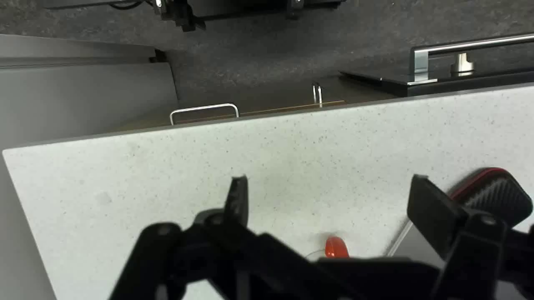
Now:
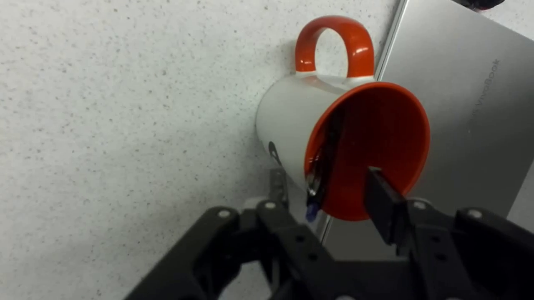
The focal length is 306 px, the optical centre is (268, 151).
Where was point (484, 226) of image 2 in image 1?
on the gripper
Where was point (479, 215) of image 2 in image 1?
on the gripper
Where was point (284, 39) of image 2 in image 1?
[322, 230]
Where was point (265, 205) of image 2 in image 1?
on the gripper
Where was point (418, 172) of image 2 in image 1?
out of view
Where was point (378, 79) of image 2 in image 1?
hidden
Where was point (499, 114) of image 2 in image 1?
out of view
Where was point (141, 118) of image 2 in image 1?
hidden
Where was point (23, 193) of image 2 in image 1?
hidden
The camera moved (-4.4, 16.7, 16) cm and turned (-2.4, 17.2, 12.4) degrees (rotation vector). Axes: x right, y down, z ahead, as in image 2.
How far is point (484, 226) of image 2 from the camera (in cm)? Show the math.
In image 1: it moves with the camera, so can't triangulate
Estimated depth ≈ 10.9 cm
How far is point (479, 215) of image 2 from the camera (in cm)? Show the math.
In image 1: it moves with the camera, so can't triangulate
Estimated depth ≈ 11.6 cm
